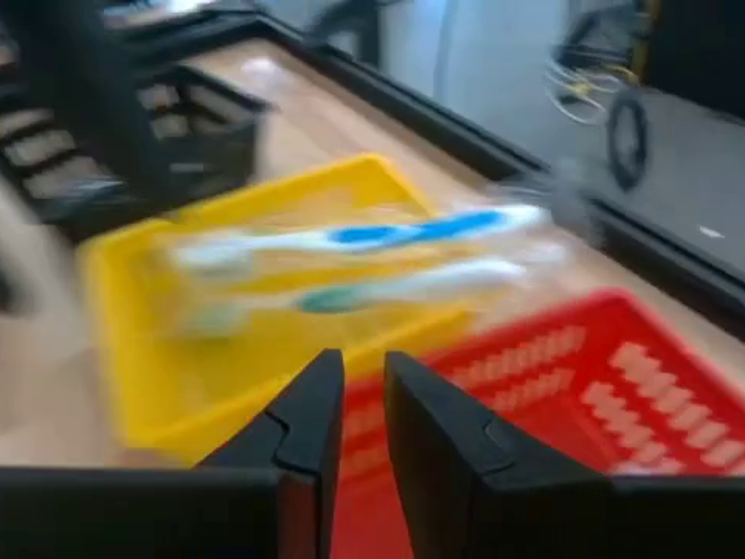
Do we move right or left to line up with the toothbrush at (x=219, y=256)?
left
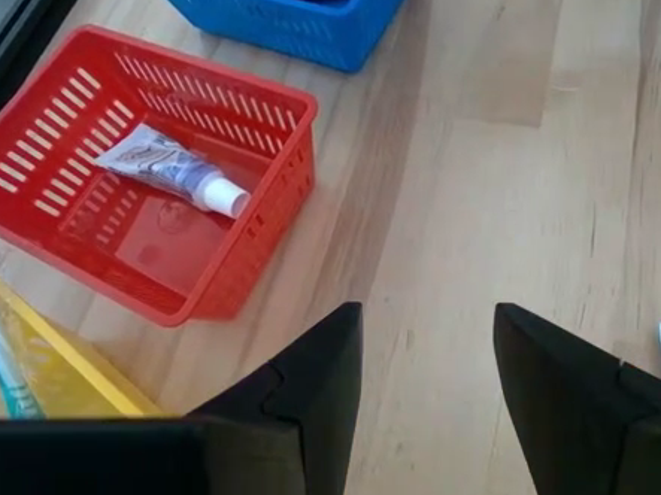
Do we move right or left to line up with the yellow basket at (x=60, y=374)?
left
